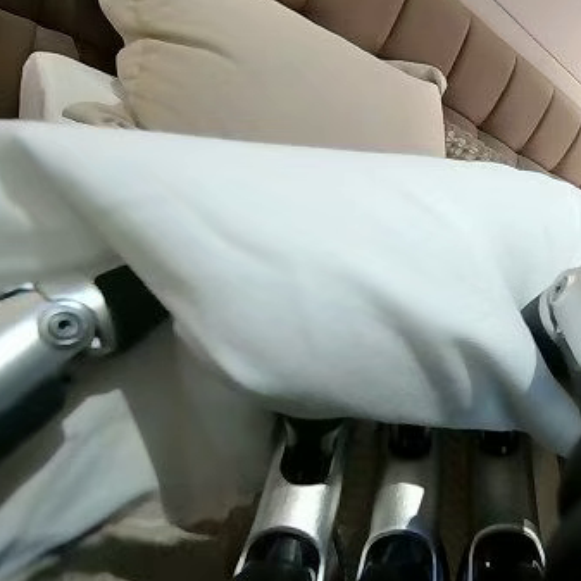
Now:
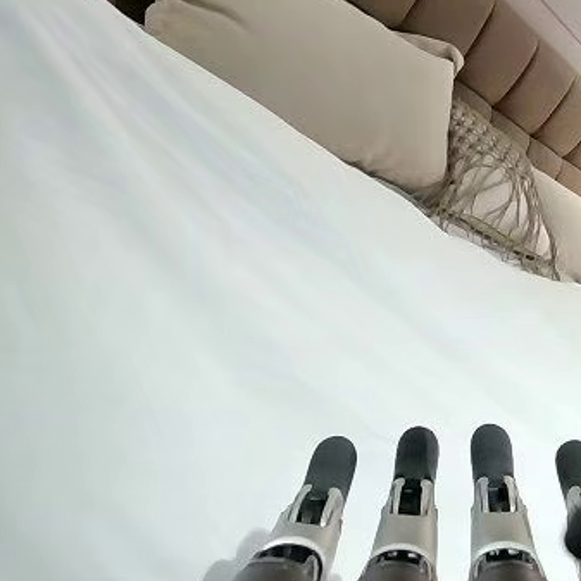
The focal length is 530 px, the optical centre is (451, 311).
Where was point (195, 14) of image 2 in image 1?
[175, 53]
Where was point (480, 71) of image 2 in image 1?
[462, 92]
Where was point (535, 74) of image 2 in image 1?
[516, 90]
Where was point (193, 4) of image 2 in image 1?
[171, 41]
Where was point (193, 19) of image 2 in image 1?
[174, 59]
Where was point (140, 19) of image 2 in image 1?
[111, 70]
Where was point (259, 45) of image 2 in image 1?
[249, 80]
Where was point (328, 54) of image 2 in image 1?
[320, 84]
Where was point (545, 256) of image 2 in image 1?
hidden
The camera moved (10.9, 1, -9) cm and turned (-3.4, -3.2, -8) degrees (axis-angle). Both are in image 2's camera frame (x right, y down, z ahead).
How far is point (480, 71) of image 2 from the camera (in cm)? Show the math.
Same point in image 1: (462, 92)
Lens distortion: small
Corrected for the turn = (462, 92) rotated by (3.4, 3.2, 8) degrees = (526, 59)
Parallax in x = 526 - 480 = 46 px
Pixels from centre = 526 - 451 = 75 px
Depth = (focal length * move right - pixels from centre * move ahead) / parallax = (530 * 10.9 - 75 * (-9)) / 46 = (5777 - (-675)) / 46 = 6452 / 46 = 140.3 cm
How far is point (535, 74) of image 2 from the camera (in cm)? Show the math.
Same point in image 1: (516, 90)
Lens distortion: small
Corrected for the turn = (516, 90) rotated by (3.4, 3.2, 8) degrees = (582, 64)
Parallax in x = 582 - 535 = 47 px
Pixels from centre = 582 - 451 = 131 px
Depth = (focal length * move right - pixels from centre * move ahead) / parallax = (530 * 10.9 - 131 * (-9)) / 47 = (5777 - (-1179)) / 47 = 6956 / 47 = 148.0 cm
